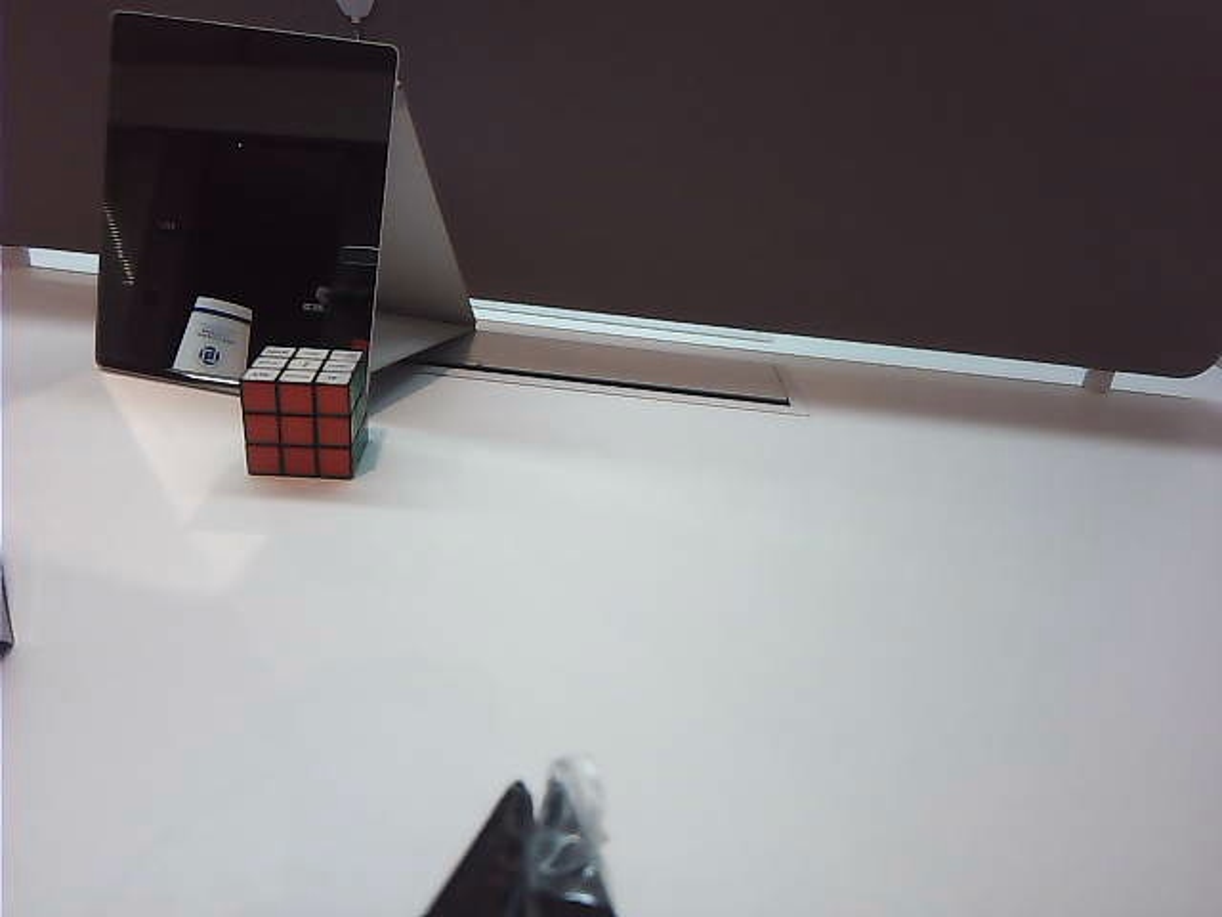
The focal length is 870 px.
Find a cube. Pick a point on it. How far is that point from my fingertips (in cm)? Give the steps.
Where the fingertips would meet: at (540, 794), depth ≈ 9.6 cm
Cube: at (302, 392), depth ≈ 47.8 cm
Ahead = object depth - fingertip depth = 47.8 - 9.6 = 38.2 cm
Right of the fingertips ≈ -16.6 cm
Down from the fingertips ≈ -7.2 cm
Distance = √(ahead² + right² + down²) = √(38.2² + (-16.6)² + (-7.2)²) = 42.3 cm
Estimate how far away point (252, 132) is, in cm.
56.3
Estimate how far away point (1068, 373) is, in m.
0.835
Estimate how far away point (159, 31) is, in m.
0.553
